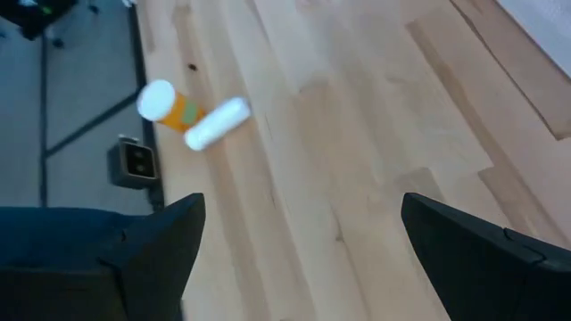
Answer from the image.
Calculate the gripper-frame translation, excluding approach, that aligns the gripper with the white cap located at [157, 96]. 142 millimetres left / 11 millimetres up
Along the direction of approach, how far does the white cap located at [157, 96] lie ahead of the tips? ~210 millimetres
